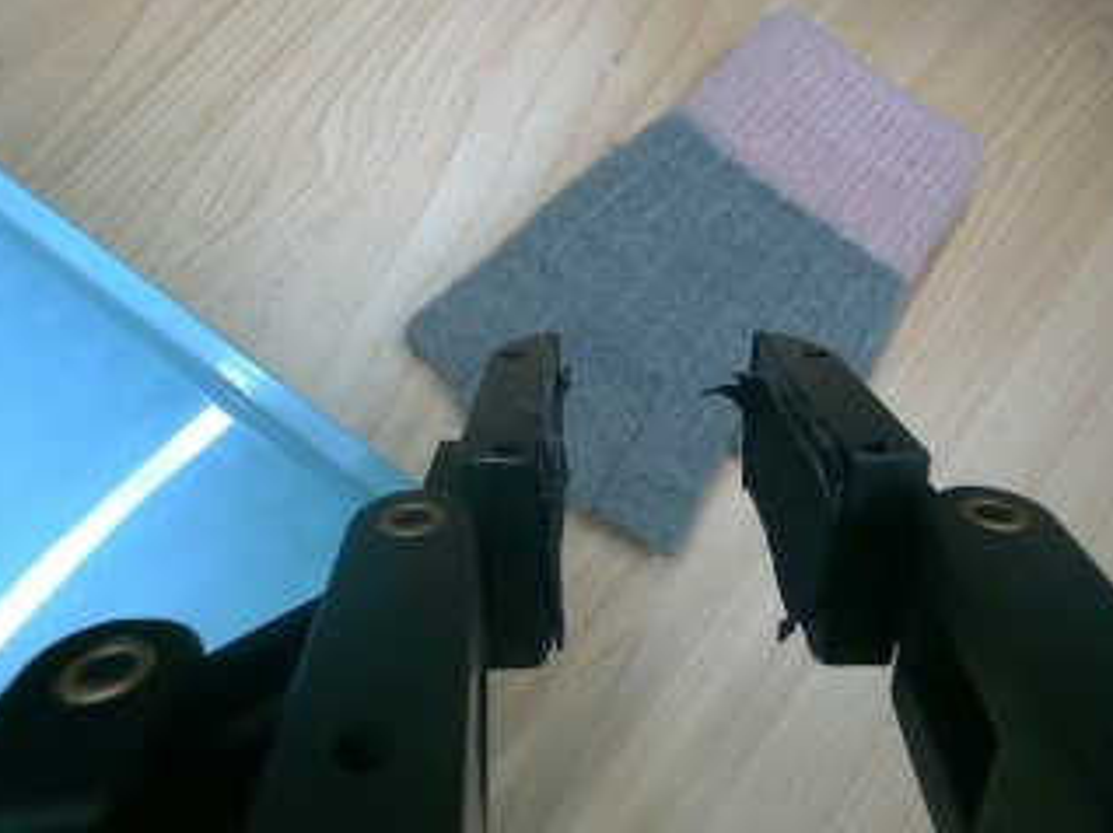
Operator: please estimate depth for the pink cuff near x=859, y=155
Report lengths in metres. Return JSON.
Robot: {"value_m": 0.220}
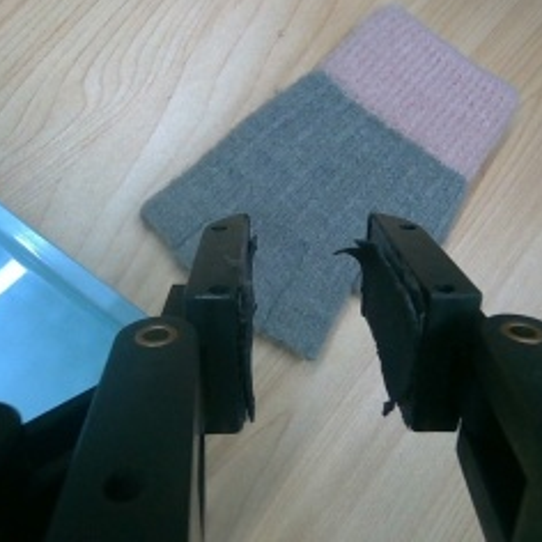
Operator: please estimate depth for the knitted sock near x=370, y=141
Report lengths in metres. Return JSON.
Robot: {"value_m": 0.215}
